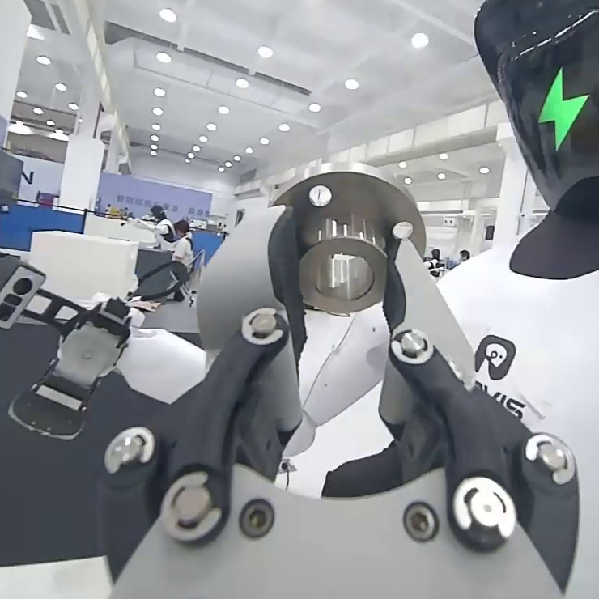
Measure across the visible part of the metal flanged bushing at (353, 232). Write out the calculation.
True size ≈ 5.0 cm
Opposite edges: (332, 163), (376, 302)
Size in the image = sqrt((376 - 332)^2 + (302 - 163)^2) = 146 px
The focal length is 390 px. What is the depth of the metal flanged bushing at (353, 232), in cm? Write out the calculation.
Depth = focal length * true size / size in the image = 390 * 5.0 / 146 = 13.4 cm
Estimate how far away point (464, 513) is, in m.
0.059
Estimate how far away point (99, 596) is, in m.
0.512
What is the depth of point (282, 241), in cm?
11.5
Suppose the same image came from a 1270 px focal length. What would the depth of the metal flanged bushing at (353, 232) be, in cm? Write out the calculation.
Depth = focal length * true size / size in the image = 1270 * 5.0 / 146 = 43.5 cm
